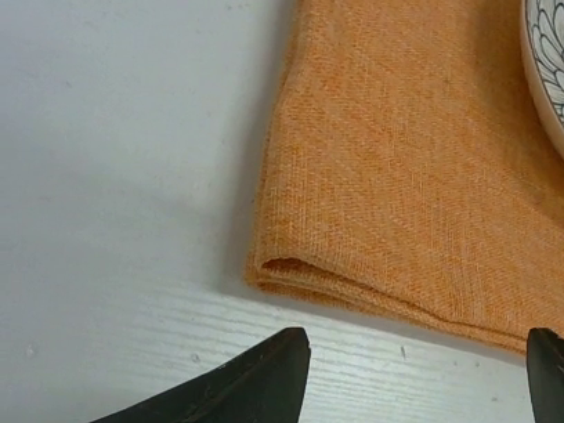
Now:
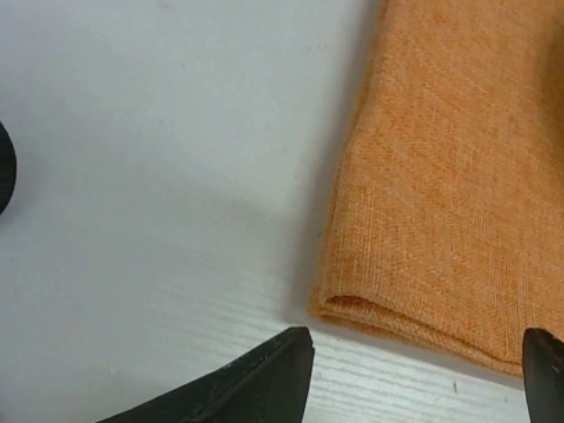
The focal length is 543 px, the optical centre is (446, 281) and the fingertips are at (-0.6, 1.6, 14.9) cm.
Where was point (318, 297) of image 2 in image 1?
[254, 264]
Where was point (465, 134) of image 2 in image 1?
[399, 97]
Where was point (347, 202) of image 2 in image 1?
[279, 163]
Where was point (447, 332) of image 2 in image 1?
[391, 294]
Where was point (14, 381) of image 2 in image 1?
out of view
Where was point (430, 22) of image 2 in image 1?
out of view
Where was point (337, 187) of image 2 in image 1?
[268, 149]
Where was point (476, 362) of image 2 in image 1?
[422, 325]
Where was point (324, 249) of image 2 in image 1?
[257, 214]
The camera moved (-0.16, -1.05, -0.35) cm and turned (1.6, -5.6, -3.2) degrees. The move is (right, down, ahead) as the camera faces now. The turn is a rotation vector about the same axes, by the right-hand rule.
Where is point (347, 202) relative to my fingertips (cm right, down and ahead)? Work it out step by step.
Same point in image 1: (279, 163)
Lens distortion: small
Corrected for the turn = (279, 163) rotated by (-1.6, 5.6, 3.2) degrees = (342, 174)
Shift in y = 174 − 202 = -28 px
Pixels from centre = 174 − 281 = -107 px
Depth = (focal length × move down − pixels from centre × move ahead) ÷ shift = (543 × (-1.05) − (-107) × (-0.35)) ÷ (-28) = (-570.15 − 37.45) ÷ (-28) = -607.6 ÷ (-28) = 21.7 cm
Right of the camera = (x − centre x) × depth ÷ focal length = (347 − 446) × 21.7 ÷ 543 = -4.0 cm
Down from the camera = (y − centre y) × depth ÷ focal length = (202 − 281) × 21.7 ÷ 543 = -3.2 cm
From the fingertips = (right, down, depth) − fingertips = (-4.0, -3.2, 21.7) − (-0.6, 1.6, 14.9) = (-3.4, -4.8, 6.8) cm
Would closing now pinch that exact spot? no
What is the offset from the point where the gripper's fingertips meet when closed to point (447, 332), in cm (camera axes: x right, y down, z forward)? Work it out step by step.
Same point in image 1: (391, 294)
Lens distortion: small
Corrected for the turn = (391, 294) rotated by (-1.6, 5.6, 3.2) degrees = (443, 307)
Shift in y = 307 − 332 = -25 px
Pixels from centre = 307 − 281 = 26 px
Depth = (focal length × move down − pixels from centre × move ahead) ÷ shift = (543 × (-1.05) − 26 × (-0.35)) ÷ (-25) = (-570.15 − (-9.1)) ÷ (-25) = -561.05 ÷ (-25) = 22.4 cm
Right of the camera = (x − centre x) × depth ÷ focal length = (447 − 446) × 22.4 ÷ 543 = 0.0 cm
Down from the camera = (y − centre y) × depth ÷ focal length = (332 − 281) × 22.4 ÷ 543 = 2.1 cm
From the fingertips = (right, down, depth) − fingertips = (0.0, 2.1, 22.4) − (-0.6, 1.6, 14.9) = (0.6, 0.5, 7.5) cm
Would closing now pinch that exact spot? no
